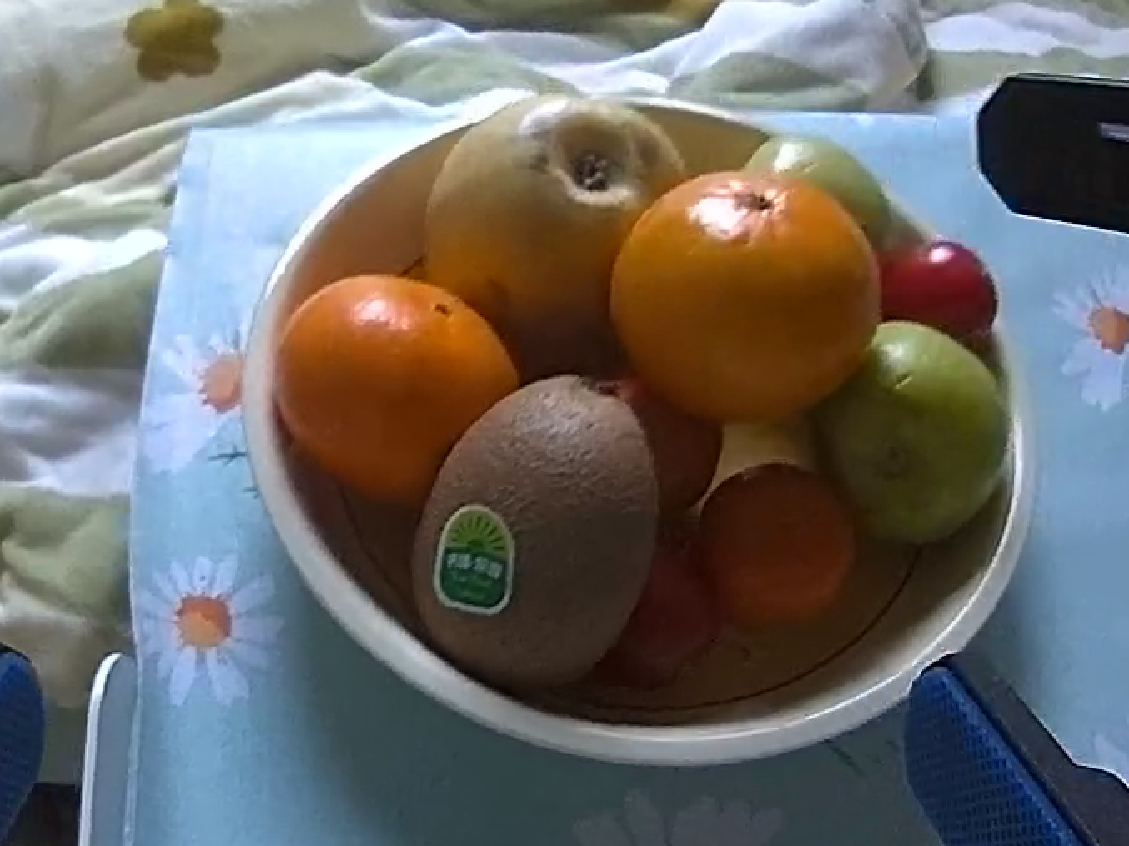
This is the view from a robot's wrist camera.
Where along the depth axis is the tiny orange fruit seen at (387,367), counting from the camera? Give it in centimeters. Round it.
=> 22 cm
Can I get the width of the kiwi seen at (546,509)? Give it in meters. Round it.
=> 0.05 m
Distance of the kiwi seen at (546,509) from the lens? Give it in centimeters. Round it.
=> 19 cm
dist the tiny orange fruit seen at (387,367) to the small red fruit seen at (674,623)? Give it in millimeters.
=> 82 mm
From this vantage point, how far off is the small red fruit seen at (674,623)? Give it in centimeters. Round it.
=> 21 cm
